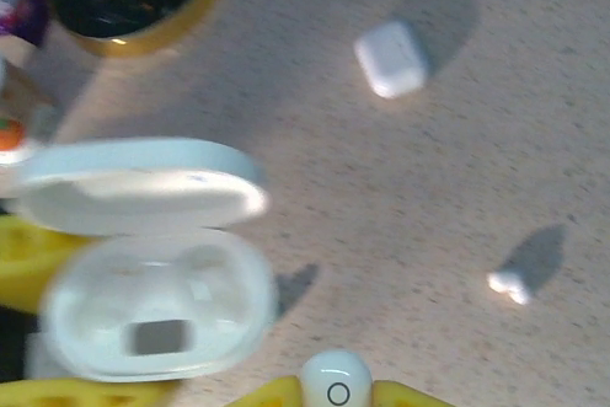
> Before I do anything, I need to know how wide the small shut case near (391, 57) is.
Around 4.8 centimetres, I'd say.
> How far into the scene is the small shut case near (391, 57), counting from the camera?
The small shut case near (391, 57) sits about 34.3 centimetres away.
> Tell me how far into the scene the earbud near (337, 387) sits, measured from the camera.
The earbud near (337, 387) sits about 8.5 centimetres away.
